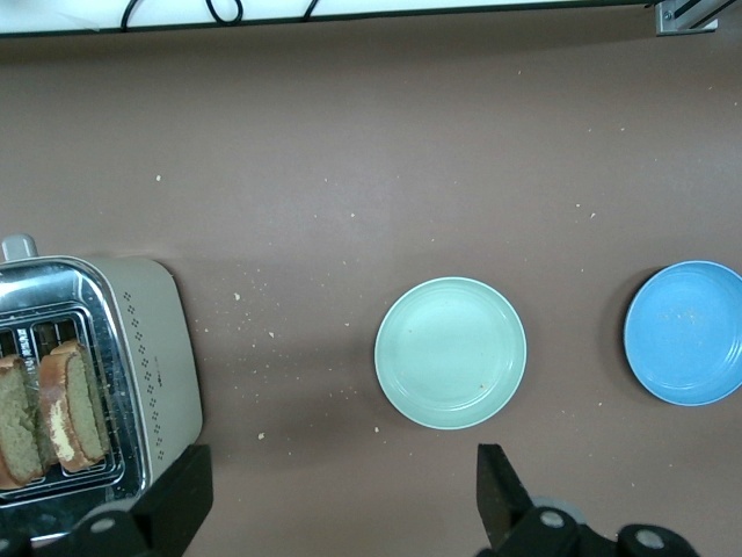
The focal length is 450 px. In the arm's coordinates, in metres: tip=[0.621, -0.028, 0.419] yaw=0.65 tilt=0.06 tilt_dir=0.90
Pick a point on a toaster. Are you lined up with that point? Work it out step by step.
Toaster: pixel (114, 304)
Going straight down, the gripper lands at: (348, 307)
Error right in the image ≈ -0.210 m
Error up in the image ≈ 0.030 m
Image right, in the arm's axes = (cos(yaw), sin(yaw)) = (cos(0.65), sin(0.65)) = (0.796, 0.605)
Image up, in the arm's axes = (-sin(yaw), cos(yaw)) = (-0.605, 0.796)
Move = error right × image right + error up × image up = -0.210 × (0.796, 0.605) + 0.030 × (-0.605, 0.796) = (-0.185, -0.103) m
Target = tip + move = (0.621, -0.028) + (-0.185, -0.103) = (0.436, -0.131) m
Distance to move = √((-0.185)² + (-0.103)²) = 0.212 m
Lined up (within 0.02 m)? 0.212 ≥ 0.02, so no
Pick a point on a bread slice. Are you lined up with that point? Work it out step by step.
Bread slice: pixel (67, 383)
Going straight down, the gripper lands at: (348, 307)
Error right in the image ≈ -0.225 m
Error up in the image ≈ -0.028 m
Image right, in the arm's axes = (cos(yaw), sin(yaw)) = (cos(0.65), sin(0.65)) = (0.796, 0.605)
Image up, in the arm's axes = (-sin(yaw), cos(yaw)) = (-0.605, 0.796)
Move = error right × image right + error up × image up = -0.225 × (0.796, 0.605) + (-0.028) × (-0.605, 0.796) = (-0.162, -0.158) m
Target = tip + move = (0.621, -0.028) + (-0.162, -0.158) = (0.459, -0.186) m
Distance to move = √((-0.162)² + (-0.158)²) = 0.226 m
Lined up (within 0.02 m)? 0.226 ≥ 0.02, so no
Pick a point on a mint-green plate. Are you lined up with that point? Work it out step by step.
Mint-green plate: pixel (449, 356)
Going straight down, the gripper lands at: (348, 307)
Error right in the image ≈ 0.132 m
Error up in the image ≈ -0.068 m
Image right, in the arm's axes = (cos(yaw), sin(yaw)) = (cos(0.65), sin(0.65)) = (0.796, 0.605)
Image up, in the arm's axes = (-sin(yaw), cos(yaw)) = (-0.605, 0.796)
Move = error right × image right + error up × image up = 0.132 × (0.796, 0.605) + (-0.068) × (-0.605, 0.796) = (0.146, 0.026) m
Target = tip + move = (0.621, -0.028) + (0.146, 0.026) = (0.767, -0.002) m
Distance to move = √(0.146² + 0.026²) = 0.148 m
Lined up (within 0.02 m)? 0.148 ≥ 0.02, so no
